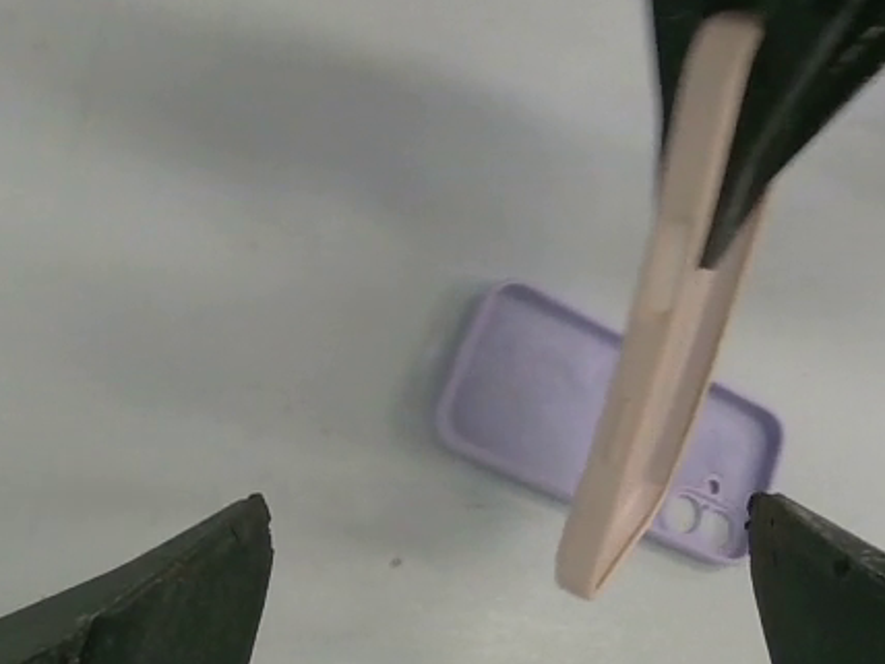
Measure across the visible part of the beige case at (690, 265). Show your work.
Physical size: about 14.0 cm
Edges: (609, 579), (755, 16)
Apparent size = sqrt((755 - 609)^2 + (579 - 16)^2) = 582 px
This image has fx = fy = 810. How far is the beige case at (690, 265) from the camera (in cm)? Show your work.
Distance = focal length * physical size / apparent size = 810 * 14.0 / 582 = 19.5 cm
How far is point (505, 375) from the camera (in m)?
0.333
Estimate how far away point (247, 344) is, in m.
0.304
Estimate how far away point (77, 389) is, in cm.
28.3
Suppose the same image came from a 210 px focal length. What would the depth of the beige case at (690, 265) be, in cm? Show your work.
Distance = focal length * physical size / apparent size = 210 * 14.0 / 582 = 5.1 cm
